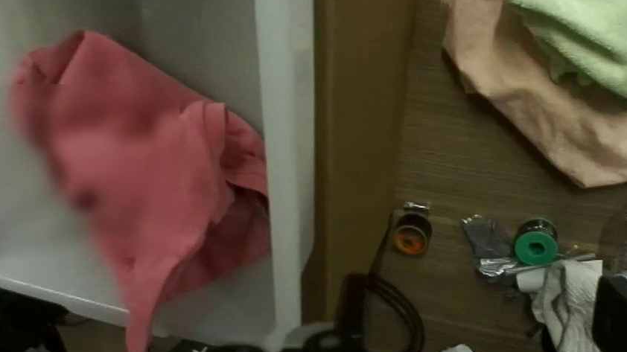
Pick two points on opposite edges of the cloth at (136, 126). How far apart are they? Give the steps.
True size ≈ 17.6 cm
Edges: (92, 32), (209, 281)
Size in the image = √((209 − 92)² + (281 − 32)²) = 275 px
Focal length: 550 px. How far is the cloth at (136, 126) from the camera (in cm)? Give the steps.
Depth = focal length × true size / size in the image = 550 × 17.6 / 275 = 35.2 cm
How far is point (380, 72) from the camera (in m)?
0.466
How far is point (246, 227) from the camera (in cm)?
38.4
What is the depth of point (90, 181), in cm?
34.5
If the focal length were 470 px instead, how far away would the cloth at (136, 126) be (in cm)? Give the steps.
Depth = focal length × true size / size in the image = 470 × 17.6 / 275 = 30.1 cm
